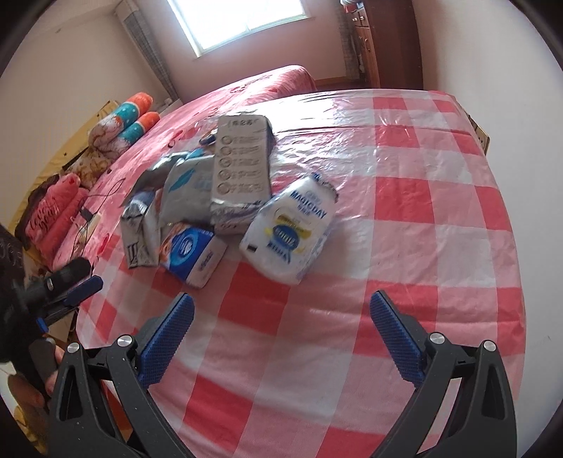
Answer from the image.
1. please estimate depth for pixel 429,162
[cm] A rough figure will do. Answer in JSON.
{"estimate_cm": 19}
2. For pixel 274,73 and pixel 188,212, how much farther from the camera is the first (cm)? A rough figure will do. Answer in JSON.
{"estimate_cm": 93}
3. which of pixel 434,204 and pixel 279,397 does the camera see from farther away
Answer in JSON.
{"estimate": "pixel 434,204"}
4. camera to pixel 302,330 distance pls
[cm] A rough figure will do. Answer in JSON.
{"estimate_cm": 15}
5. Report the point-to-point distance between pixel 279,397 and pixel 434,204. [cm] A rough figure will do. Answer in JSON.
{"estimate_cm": 21}
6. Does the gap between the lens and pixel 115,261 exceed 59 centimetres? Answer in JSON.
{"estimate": false}
